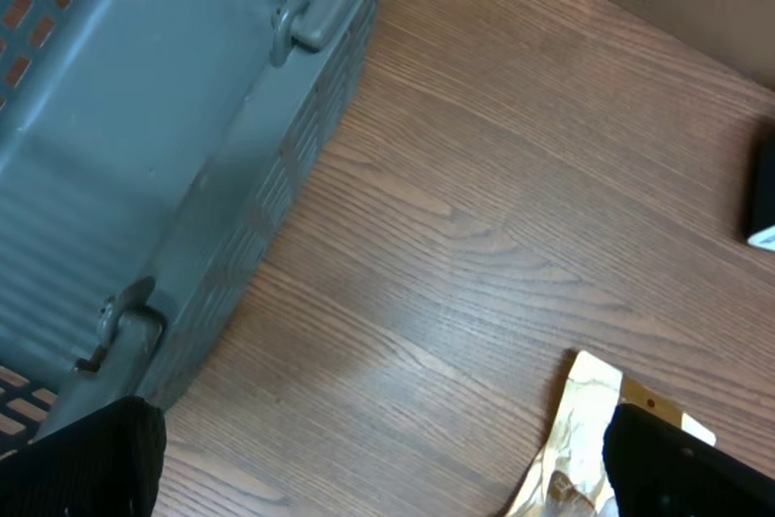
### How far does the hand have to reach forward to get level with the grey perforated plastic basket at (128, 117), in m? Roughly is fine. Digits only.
0.33

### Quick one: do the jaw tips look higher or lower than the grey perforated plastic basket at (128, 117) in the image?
lower

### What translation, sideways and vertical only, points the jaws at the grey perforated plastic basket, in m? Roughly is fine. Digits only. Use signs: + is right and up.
[-0.21, +0.01]

